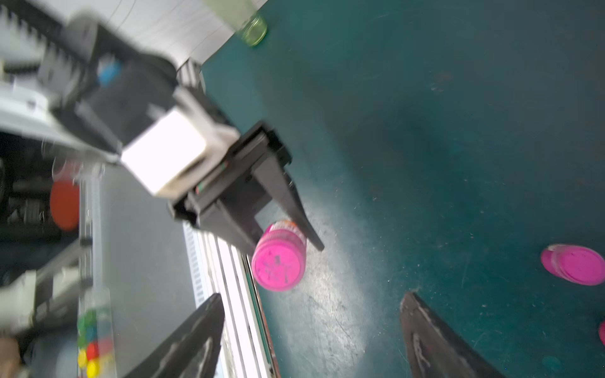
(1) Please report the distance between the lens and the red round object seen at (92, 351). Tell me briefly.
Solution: It's about 498 mm away.
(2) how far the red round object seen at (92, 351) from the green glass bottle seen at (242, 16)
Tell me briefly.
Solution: Around 784 mm, point to point.
